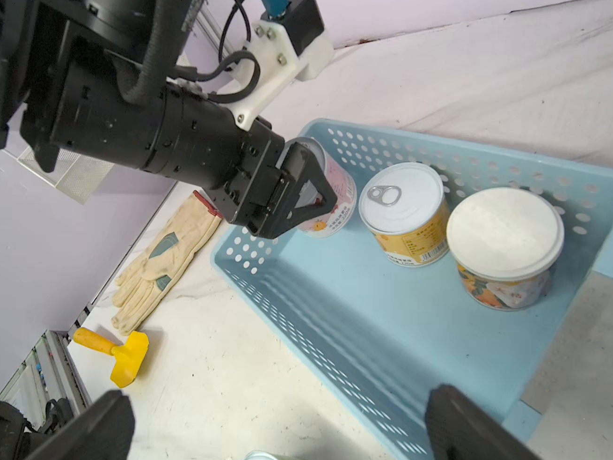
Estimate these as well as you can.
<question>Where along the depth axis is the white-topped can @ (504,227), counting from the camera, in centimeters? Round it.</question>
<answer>22 cm</answer>
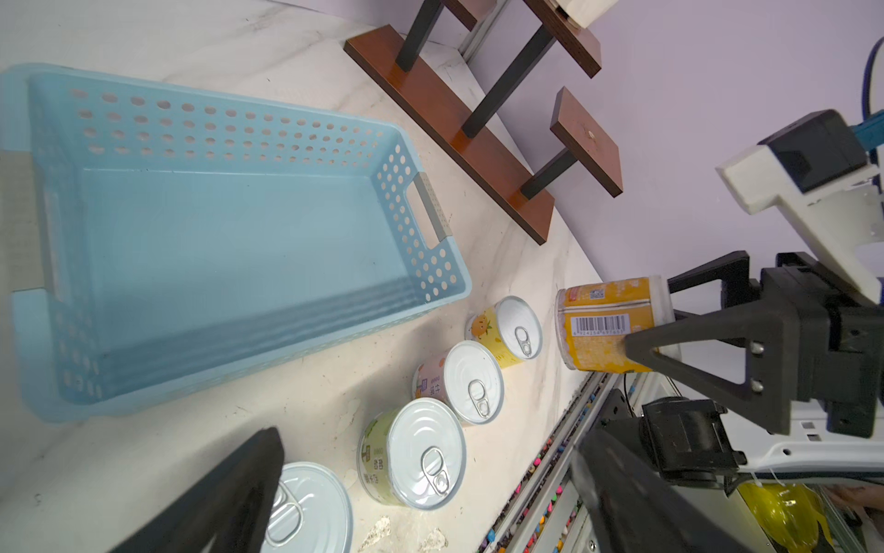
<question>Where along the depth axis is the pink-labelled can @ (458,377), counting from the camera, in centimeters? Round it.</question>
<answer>30 cm</answer>
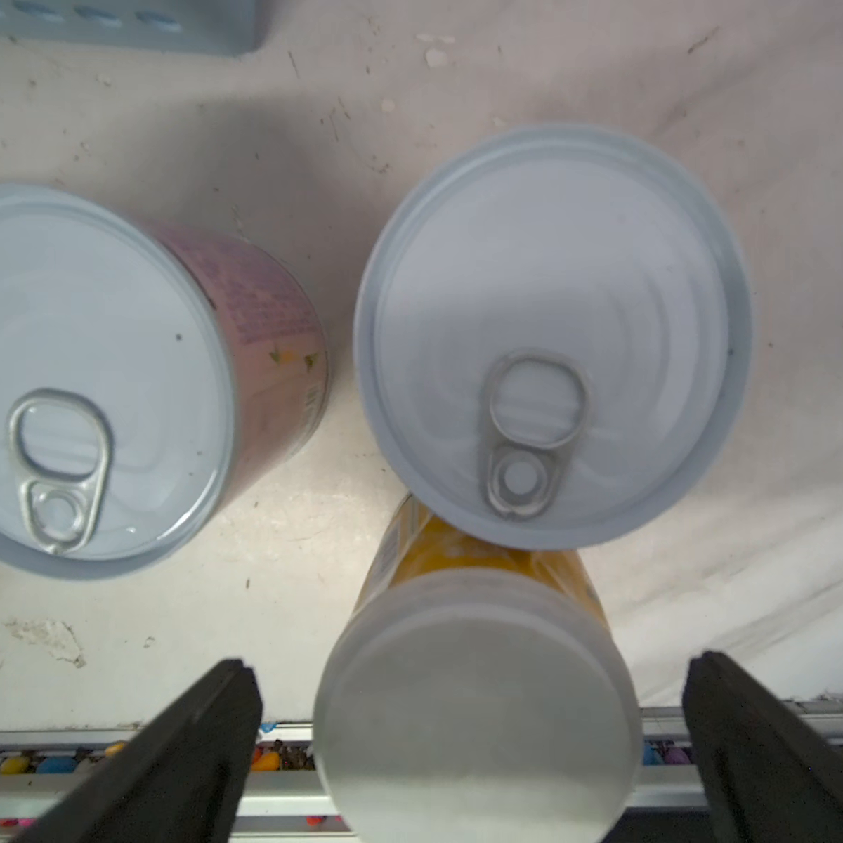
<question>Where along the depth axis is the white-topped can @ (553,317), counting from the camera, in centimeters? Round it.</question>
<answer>9 cm</answer>
